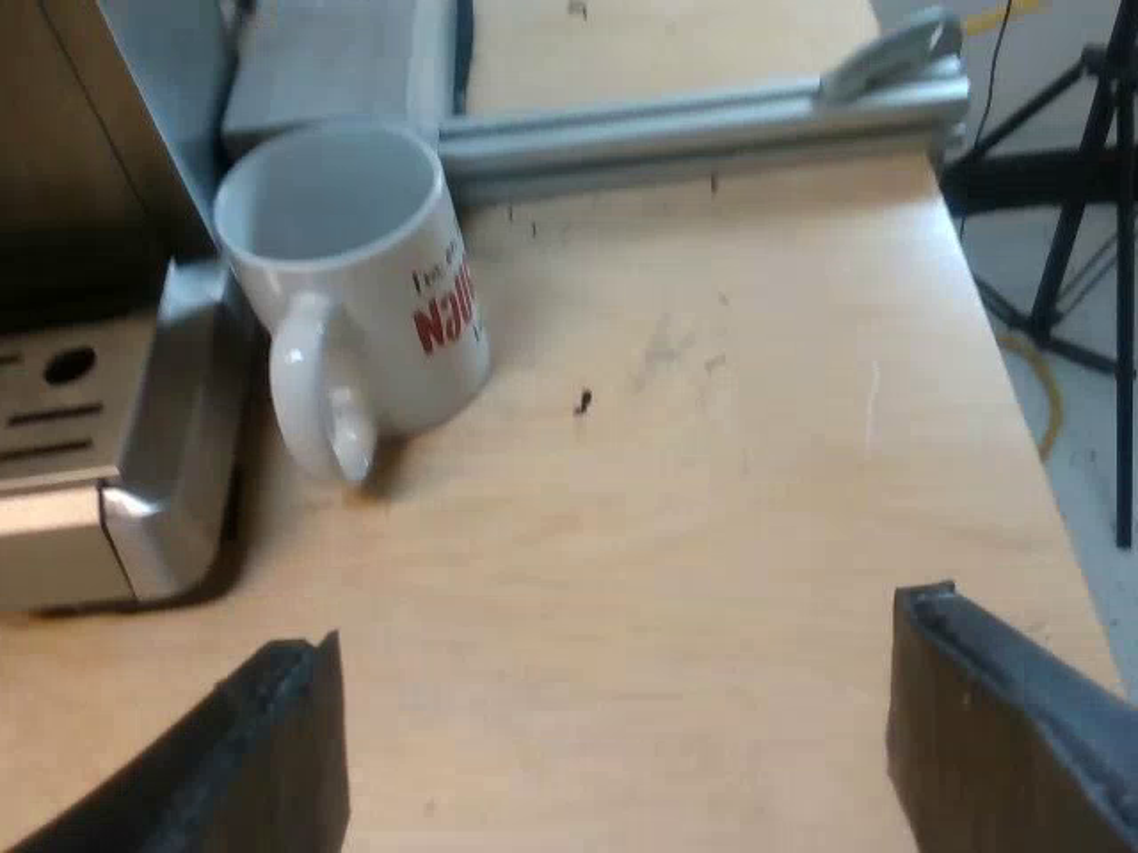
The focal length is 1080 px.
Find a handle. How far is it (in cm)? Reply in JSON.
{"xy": [326, 413], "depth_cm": 37.2}
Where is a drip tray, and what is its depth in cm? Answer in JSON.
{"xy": [120, 409], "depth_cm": 37.6}
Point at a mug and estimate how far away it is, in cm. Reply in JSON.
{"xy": [333, 217], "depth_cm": 42.1}
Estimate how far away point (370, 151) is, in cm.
40.7
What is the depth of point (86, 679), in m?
0.376
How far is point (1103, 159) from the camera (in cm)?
128.8
